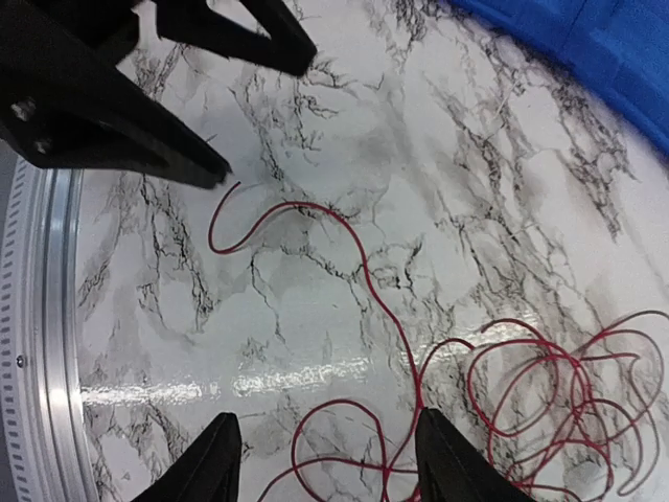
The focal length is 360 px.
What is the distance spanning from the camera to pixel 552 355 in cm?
16.8

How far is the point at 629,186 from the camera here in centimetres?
18.7

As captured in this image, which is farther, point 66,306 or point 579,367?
point 66,306

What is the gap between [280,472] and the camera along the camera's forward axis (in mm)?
175

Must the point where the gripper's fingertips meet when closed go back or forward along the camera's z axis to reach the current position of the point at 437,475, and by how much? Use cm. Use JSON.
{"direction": "back", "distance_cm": 1.8}

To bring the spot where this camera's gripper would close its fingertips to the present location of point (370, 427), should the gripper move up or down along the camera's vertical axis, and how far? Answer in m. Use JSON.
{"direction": "down", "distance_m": 0.044}

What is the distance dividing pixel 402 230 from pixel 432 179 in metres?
0.04

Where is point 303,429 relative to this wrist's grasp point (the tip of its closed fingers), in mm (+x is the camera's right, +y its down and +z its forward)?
(-13, 47, 88)

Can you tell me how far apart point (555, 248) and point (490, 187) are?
5.5 cm

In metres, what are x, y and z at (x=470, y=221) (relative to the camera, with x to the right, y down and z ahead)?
(0.085, -0.016, 0.199)

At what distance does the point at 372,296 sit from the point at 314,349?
0.143 ft

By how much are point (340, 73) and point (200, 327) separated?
20.1 cm

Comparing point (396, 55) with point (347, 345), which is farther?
point (396, 55)

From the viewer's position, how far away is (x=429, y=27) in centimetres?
24.8

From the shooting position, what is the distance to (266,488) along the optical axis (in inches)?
6.83

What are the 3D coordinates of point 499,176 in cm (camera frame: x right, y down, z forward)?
(10.8, -4.5, 20.4)

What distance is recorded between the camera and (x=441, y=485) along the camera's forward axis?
0.243 feet

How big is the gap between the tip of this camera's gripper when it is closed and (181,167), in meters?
0.08

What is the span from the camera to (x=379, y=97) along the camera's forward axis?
23.4 cm

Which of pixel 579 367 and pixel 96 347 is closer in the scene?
pixel 579 367

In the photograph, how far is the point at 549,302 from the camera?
178mm

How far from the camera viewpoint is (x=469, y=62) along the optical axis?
23.3 centimetres

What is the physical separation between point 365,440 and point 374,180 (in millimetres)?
151

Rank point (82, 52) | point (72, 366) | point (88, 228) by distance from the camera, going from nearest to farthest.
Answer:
1. point (82, 52)
2. point (72, 366)
3. point (88, 228)

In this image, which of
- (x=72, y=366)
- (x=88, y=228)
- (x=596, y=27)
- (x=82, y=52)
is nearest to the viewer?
(x=82, y=52)

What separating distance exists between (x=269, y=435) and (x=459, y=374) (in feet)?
0.36

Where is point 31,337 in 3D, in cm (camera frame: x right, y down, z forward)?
(-25.0, 7.5, 22.9)
